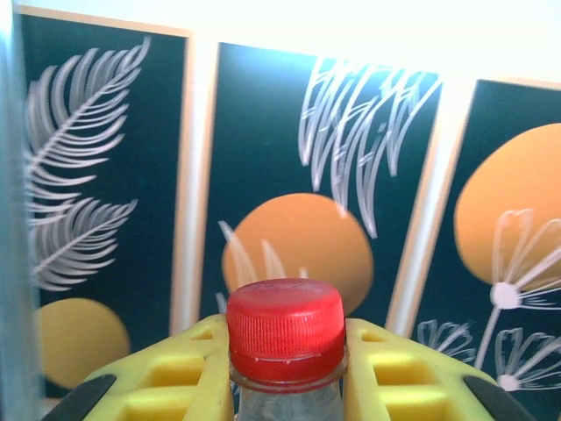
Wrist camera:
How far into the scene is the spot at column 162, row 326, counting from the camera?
Looking through the camera, the spot at column 162, row 326 is about 0.566 m away.
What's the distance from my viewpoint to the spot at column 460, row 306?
The camera sees the spot at column 460, row 306 at a depth of 0.557 m.
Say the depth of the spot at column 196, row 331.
The spot at column 196, row 331 has a depth from the camera of 0.083 m.
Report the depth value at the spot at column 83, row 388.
Along the camera's viewing axis, the spot at column 83, row 388 is 0.060 m out.
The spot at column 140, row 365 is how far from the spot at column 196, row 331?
A straight line from the spot at column 196, row 331 to the spot at column 140, row 365 would be 0.017 m long.
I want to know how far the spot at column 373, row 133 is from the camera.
The z-distance from the camera to the spot at column 373, row 133 is 0.483 m.
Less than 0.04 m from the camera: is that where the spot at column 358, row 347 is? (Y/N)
N
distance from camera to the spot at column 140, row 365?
The depth of the spot at column 140, row 365 is 0.068 m.
